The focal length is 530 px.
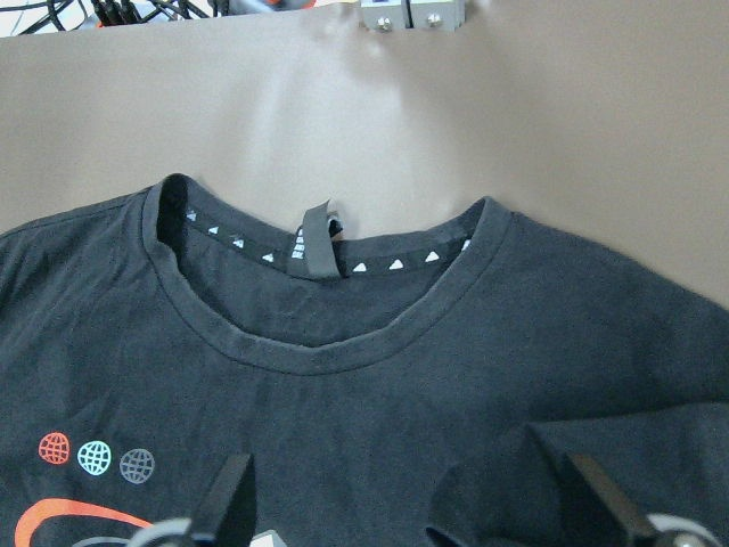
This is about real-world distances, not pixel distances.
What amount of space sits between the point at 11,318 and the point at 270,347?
16.9 cm

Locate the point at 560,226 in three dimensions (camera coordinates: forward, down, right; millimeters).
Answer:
(276, -24, 102)

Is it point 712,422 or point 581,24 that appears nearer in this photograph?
point 712,422

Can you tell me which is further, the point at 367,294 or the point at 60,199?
the point at 60,199

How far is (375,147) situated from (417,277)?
3.65 inches

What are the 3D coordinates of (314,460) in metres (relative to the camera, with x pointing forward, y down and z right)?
(0.251, 0.090, -0.024)

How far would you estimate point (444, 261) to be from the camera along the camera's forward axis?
0.27 m

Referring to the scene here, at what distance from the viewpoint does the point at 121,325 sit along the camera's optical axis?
29.6 centimetres

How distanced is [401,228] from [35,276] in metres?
0.23

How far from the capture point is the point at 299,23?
0.38 meters

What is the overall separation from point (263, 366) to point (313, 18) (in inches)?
9.95

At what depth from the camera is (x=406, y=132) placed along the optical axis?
317 mm

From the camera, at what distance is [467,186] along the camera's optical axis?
0.29 meters

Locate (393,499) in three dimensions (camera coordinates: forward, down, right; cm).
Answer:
(23.6, 10.2, 1.2)

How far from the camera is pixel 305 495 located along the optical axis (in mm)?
247

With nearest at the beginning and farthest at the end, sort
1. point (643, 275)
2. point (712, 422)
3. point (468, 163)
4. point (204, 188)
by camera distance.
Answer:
1. point (712, 422)
2. point (643, 275)
3. point (468, 163)
4. point (204, 188)

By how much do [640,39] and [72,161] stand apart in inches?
15.17

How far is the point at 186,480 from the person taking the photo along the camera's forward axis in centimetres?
26.0

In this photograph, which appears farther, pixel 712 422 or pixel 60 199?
pixel 60 199

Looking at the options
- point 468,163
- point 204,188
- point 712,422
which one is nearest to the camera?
point 712,422

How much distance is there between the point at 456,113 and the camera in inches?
12.37

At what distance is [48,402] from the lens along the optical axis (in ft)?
0.94

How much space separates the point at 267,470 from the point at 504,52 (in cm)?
27.2
